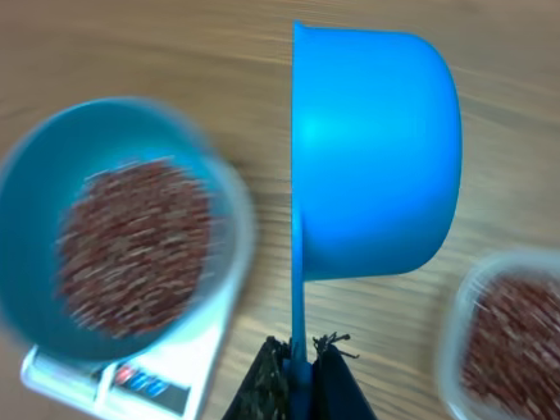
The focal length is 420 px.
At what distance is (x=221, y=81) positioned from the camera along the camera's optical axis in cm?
38.2

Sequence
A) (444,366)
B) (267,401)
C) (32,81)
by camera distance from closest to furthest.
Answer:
(267,401)
(444,366)
(32,81)

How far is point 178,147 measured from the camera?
31.0 cm

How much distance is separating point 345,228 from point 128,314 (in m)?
0.240

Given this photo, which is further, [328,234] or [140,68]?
[140,68]

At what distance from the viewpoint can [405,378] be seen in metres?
0.300

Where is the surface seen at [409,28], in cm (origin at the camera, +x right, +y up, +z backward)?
(11.2, 15.7, -35.1)

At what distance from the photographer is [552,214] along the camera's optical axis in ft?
0.973

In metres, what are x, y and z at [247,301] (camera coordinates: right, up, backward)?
(-0.025, -0.074, -0.338)

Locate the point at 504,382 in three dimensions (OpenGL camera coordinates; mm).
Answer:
(144, -111, -254)

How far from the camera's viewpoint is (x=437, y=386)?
294 mm

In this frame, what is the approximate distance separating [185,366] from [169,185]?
0.138 metres

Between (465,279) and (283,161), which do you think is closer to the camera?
(465,279)

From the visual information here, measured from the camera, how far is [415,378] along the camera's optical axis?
0.298m

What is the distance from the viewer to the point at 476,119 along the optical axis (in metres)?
0.323

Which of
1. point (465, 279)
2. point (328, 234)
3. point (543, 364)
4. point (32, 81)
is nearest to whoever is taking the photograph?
point (328, 234)

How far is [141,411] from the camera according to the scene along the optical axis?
12.81 inches

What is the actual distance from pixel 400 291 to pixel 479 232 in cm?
7.6

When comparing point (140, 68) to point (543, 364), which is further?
point (140, 68)

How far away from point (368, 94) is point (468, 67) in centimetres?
28.4

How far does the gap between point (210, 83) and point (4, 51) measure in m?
0.233

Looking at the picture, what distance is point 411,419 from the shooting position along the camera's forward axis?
294 millimetres
